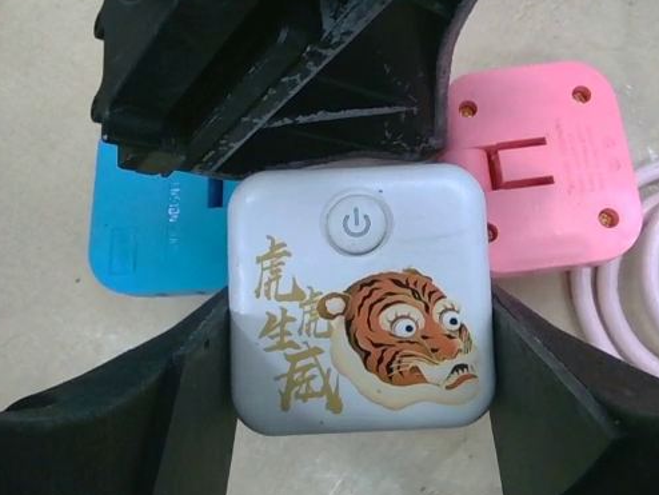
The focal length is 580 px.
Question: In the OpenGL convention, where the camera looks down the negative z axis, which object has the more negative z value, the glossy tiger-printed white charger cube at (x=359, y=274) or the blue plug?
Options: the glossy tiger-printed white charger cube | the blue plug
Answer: the blue plug

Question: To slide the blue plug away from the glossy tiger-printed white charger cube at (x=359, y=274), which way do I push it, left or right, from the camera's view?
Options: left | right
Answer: left

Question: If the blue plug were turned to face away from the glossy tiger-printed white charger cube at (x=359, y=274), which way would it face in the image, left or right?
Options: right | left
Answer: left

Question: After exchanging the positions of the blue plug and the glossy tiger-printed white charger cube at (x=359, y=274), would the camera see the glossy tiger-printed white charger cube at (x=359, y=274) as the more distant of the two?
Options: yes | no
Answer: yes

